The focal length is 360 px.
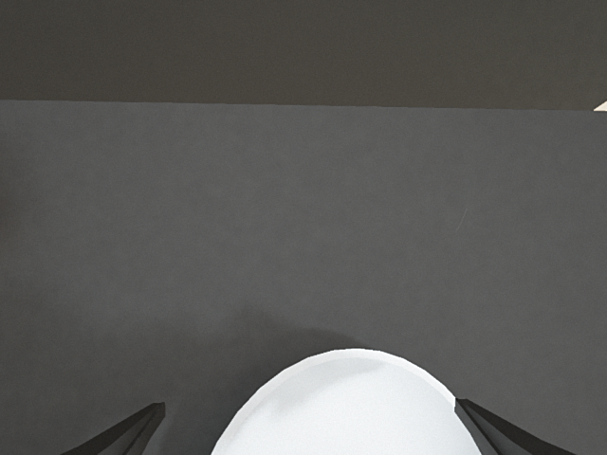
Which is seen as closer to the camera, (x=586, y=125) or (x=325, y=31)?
(x=586, y=125)

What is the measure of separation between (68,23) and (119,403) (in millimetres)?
519

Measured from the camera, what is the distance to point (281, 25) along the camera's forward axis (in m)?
0.536

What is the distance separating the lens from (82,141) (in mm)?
156

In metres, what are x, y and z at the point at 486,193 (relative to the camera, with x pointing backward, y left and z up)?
(-0.217, -0.110, 0.020)

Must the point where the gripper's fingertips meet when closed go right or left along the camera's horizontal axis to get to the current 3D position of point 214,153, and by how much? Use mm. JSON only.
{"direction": "left", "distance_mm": 44}

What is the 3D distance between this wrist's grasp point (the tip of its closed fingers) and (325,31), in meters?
0.581

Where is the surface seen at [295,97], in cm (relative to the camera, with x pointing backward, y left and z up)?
(-69.1, 1.5, 24.8)

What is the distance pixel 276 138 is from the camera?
0.186 metres

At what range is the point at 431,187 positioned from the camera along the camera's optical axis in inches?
8.10

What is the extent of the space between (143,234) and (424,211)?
140 millimetres

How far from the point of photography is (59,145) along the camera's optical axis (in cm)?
15.2

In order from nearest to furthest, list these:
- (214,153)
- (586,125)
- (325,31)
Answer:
(214,153) < (586,125) < (325,31)

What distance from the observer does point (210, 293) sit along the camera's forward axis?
14.7cm

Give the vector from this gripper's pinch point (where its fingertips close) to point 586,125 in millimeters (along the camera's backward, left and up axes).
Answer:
(-169, -219, 135)

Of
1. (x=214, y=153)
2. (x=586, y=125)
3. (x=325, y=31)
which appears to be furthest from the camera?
(x=325, y=31)

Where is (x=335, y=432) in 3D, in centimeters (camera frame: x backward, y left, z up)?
(-13.7, -1.2, -7.7)

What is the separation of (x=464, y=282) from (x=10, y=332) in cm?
19.2

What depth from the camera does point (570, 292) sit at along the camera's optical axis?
0.677 feet

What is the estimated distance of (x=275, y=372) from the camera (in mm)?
143

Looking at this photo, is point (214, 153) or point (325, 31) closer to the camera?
point (214, 153)

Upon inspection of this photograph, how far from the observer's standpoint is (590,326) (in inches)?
7.91

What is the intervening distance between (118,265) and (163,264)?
1.6 cm

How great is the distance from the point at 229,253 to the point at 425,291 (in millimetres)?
96

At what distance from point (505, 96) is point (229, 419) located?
971mm
